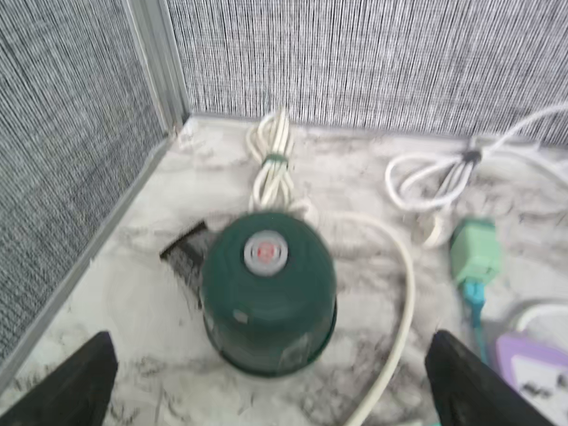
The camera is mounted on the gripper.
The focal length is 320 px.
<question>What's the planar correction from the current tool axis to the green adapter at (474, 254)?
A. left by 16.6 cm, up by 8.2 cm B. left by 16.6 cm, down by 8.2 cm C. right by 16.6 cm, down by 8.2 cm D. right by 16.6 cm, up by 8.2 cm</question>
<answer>C</answer>
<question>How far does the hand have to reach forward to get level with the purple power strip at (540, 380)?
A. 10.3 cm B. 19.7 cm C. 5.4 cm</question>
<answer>C</answer>
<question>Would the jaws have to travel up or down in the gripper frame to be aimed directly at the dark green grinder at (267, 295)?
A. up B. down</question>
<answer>B</answer>
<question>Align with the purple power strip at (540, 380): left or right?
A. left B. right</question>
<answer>B</answer>
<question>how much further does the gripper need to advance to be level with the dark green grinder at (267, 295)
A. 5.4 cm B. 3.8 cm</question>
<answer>A</answer>
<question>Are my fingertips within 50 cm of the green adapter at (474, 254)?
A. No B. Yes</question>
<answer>B</answer>
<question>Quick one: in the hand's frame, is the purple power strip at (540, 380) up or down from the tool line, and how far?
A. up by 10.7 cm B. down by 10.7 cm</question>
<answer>B</answer>
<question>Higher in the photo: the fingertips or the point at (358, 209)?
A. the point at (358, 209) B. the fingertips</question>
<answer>A</answer>
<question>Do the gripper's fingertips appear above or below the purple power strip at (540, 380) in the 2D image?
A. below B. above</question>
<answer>B</answer>
